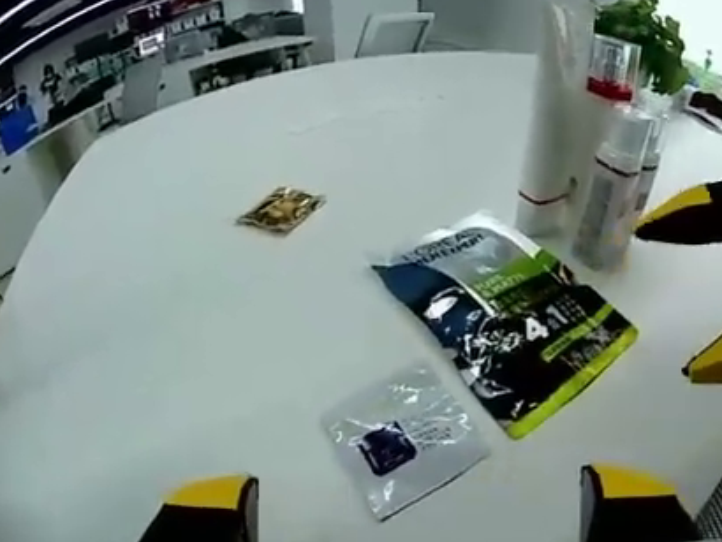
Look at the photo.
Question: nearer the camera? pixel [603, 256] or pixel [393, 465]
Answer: Of pixel [603, 256] and pixel [393, 465], nearest the camera position is pixel [393, 465].

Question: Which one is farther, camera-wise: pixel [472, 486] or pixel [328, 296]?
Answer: Of pixel [472, 486] and pixel [328, 296], the more remote from the camera is pixel [328, 296].

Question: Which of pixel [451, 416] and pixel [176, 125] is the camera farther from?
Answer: In terms of distance to the camera, between pixel [451, 416] and pixel [176, 125] the larger belongs to pixel [176, 125].

